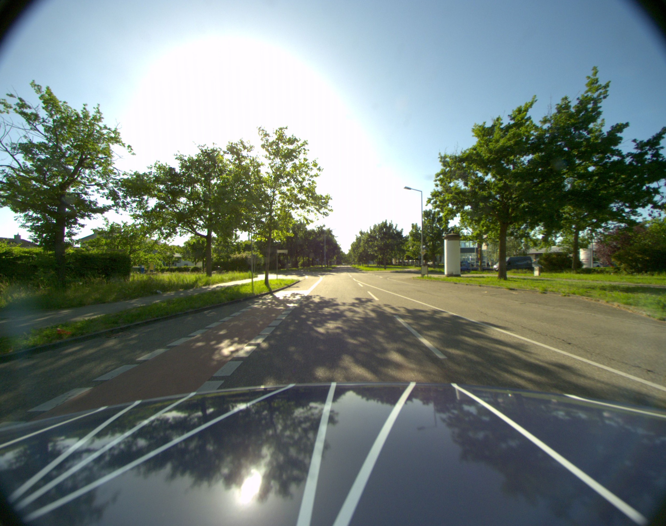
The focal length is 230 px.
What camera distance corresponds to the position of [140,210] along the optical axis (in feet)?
60.2

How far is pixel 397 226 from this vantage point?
50211mm

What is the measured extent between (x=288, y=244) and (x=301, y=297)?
43.1m

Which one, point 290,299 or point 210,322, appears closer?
point 210,322

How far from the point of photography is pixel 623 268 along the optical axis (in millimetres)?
17140

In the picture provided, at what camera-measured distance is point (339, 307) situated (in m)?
8.87

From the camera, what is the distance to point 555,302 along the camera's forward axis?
967 centimetres

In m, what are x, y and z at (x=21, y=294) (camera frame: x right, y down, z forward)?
(-11.93, 1.12, 8.92)

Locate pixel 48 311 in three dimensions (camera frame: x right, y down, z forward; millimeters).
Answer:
(-10265, 1646, 8394)

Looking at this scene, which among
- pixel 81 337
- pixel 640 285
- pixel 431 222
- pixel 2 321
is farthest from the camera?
pixel 431 222

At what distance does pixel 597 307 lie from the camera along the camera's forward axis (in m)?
8.50

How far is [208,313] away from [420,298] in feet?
30.2

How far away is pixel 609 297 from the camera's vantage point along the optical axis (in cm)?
957

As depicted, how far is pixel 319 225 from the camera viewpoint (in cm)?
6157

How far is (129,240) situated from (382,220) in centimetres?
4225

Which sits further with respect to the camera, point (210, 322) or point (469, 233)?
point (469, 233)

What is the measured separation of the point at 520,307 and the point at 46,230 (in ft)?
62.9

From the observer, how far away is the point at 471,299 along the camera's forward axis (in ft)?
35.6

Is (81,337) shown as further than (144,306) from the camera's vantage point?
No

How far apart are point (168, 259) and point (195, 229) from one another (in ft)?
119

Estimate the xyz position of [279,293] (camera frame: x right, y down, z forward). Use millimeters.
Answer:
(-3239, 1668, 13819)

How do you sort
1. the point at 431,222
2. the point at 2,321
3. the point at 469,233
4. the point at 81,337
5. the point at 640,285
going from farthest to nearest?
the point at 431,222 > the point at 469,233 > the point at 640,285 > the point at 2,321 > the point at 81,337

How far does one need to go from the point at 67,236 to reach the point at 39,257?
344cm
